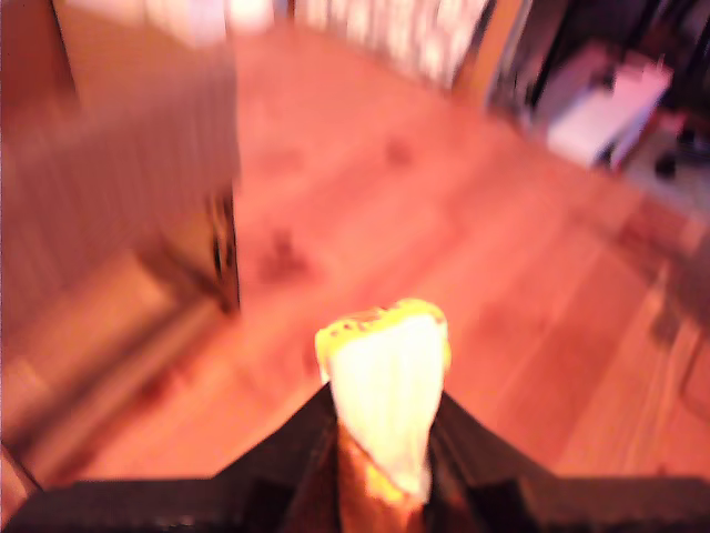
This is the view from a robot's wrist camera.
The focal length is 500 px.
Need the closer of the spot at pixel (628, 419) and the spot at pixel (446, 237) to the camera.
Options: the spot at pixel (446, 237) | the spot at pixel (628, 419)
the spot at pixel (628, 419)
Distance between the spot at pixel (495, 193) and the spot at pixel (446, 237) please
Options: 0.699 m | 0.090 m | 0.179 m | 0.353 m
0.090 m
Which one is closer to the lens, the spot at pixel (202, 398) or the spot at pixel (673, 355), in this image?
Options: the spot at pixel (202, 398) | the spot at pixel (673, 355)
the spot at pixel (202, 398)
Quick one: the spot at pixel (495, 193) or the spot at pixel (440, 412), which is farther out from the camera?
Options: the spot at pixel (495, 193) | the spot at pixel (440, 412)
the spot at pixel (495, 193)
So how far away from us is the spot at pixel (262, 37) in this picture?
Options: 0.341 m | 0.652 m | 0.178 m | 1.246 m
0.652 m
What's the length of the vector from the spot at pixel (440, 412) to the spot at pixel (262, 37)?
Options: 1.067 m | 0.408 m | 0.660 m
0.660 m
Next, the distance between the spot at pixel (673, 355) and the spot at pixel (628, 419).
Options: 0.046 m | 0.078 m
0.078 m
